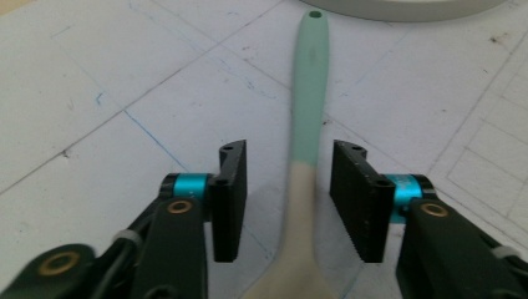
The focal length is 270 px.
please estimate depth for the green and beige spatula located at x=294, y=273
3.6 inches
